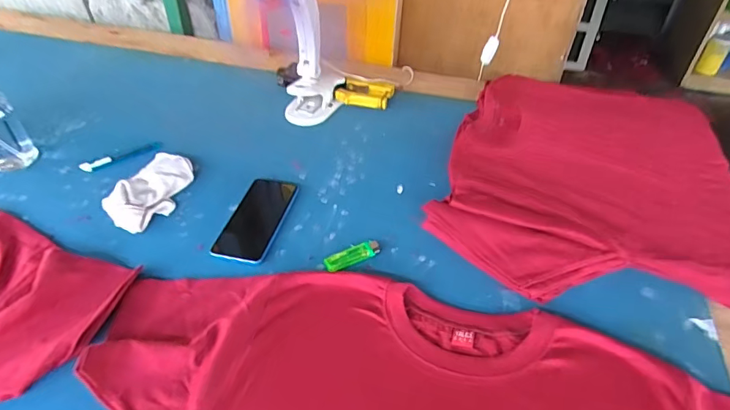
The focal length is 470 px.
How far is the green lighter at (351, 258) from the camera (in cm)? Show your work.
Edges: (324, 267), (379, 244)
Actual span parallel to the image plane ~ 8.2 cm
Apparent span = sqrt((379 - 324)**2 + (267 - 244)**2) = 60 px
Depth = focal length * actual span / apparent span = 470 * 8.2 / 60 = 64.2 cm
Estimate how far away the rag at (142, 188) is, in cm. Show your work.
Edges: (111, 220), (192, 162)
Actual span parallel to the image plane ~ 15.3 cm
Apparent span = sqrt((192 - 111)**2 + (220 - 162)**2) = 100 px
Depth = focal length * actual span / apparent span = 470 * 15.3 / 100 = 71.9 cm
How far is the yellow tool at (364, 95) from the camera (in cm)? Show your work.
Edges: (334, 89), (391, 97)
Actual span parallel to the image plane ~ 11.5 cm
Apparent span = sqrt((391 - 334)**2 + (97 - 89)**2) = 58 px
Depth = focal length * actual span / apparent span = 470 * 11.5 / 58 = 93.2 cm
